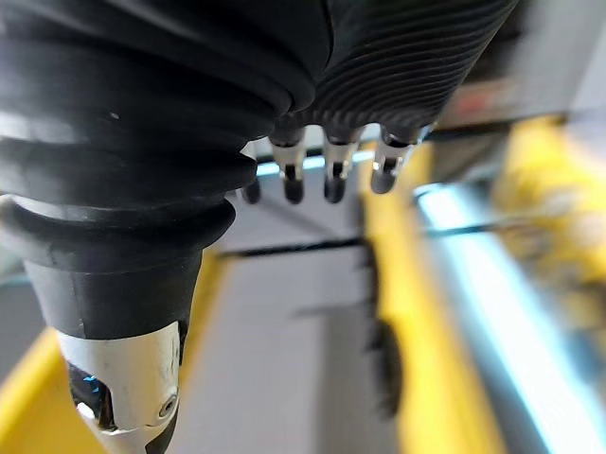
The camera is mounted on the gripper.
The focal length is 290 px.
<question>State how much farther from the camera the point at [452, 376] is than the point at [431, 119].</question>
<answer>276 mm</answer>
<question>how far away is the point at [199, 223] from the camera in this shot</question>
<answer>66 mm</answer>
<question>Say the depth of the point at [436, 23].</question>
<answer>62 mm</answer>
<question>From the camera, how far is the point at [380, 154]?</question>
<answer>150 mm</answer>
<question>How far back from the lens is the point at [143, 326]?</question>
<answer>70 mm</answer>
